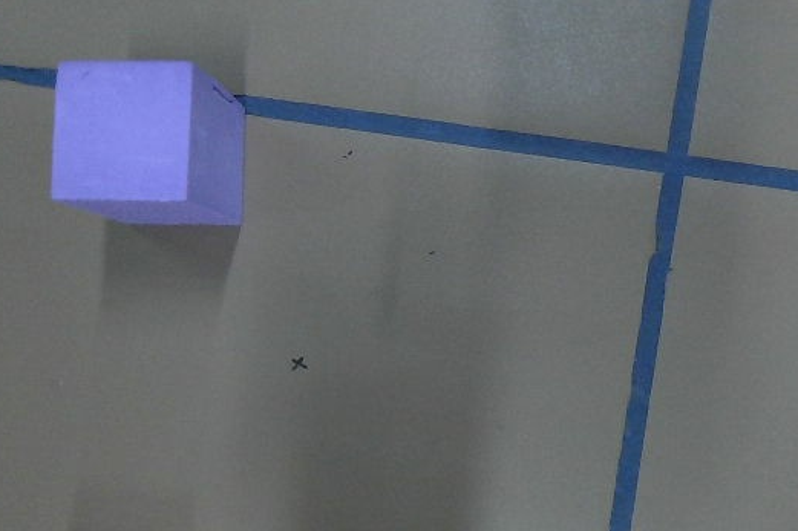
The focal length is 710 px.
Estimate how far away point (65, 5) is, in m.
0.361
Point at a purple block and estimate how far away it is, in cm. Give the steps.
Location: (147, 132)
Edge pixels: (147, 222), (150, 61)
Apparent size = sqrt((150 - 147)^2 + (222 - 61)^2) = 161 px
Physical size ≈ 7.3 cm
Depth = focal length * physical size / apparent size = 710 * 7.3 / 161 = 32.2 cm
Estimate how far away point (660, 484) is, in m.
0.333
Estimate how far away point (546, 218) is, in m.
0.342
